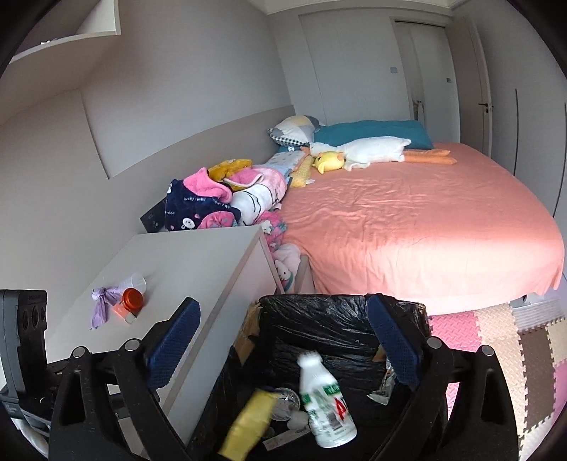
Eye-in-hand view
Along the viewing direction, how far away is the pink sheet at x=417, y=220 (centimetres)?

79.3

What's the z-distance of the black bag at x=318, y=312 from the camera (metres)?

0.384

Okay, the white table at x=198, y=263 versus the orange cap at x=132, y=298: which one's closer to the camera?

orange cap

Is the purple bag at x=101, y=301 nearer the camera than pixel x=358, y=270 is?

yes

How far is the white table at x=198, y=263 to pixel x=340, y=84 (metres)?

2.817

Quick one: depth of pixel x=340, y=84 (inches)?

86.0

